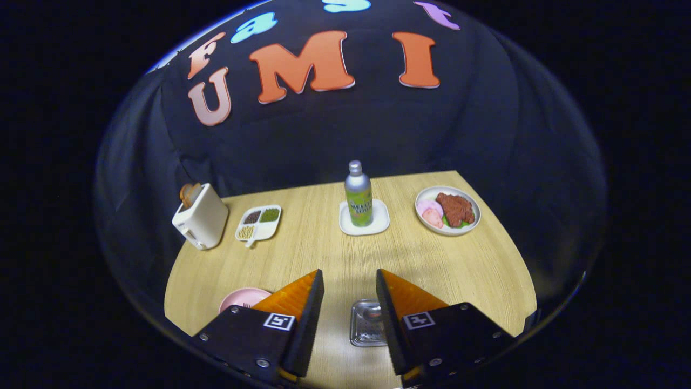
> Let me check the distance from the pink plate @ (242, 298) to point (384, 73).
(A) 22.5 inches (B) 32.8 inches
B
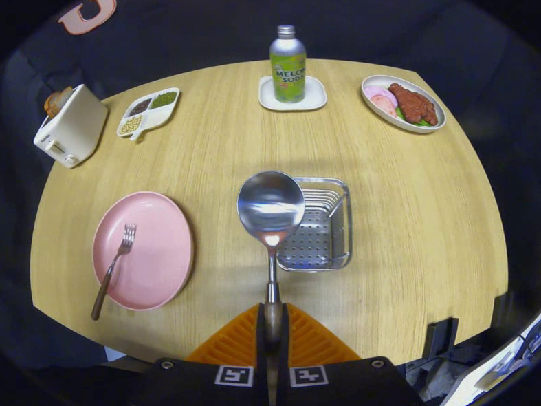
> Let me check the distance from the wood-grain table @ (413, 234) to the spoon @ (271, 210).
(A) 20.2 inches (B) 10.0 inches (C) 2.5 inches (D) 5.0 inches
B
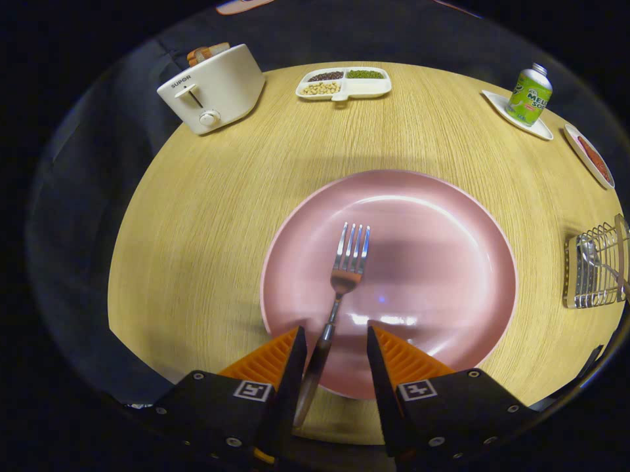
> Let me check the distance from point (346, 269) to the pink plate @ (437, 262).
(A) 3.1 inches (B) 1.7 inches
A
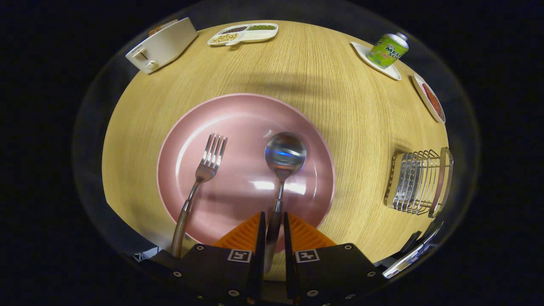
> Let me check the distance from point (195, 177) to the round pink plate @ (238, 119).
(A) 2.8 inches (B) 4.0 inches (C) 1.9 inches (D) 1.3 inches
B
